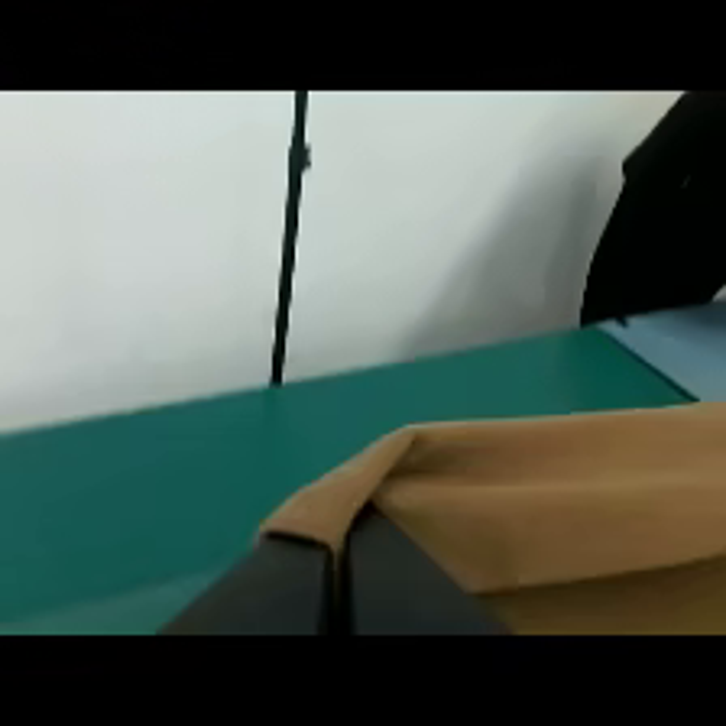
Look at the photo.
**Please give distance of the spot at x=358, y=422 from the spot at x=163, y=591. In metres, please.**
Around 0.371 m.

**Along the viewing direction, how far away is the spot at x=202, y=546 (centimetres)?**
That's 86.6 cm.

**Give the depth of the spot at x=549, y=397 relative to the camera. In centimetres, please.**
About 117.6 cm from the camera.

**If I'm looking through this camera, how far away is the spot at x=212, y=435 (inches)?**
40.0 in.

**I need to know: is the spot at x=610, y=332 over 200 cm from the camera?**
no

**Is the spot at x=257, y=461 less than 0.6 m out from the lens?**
no

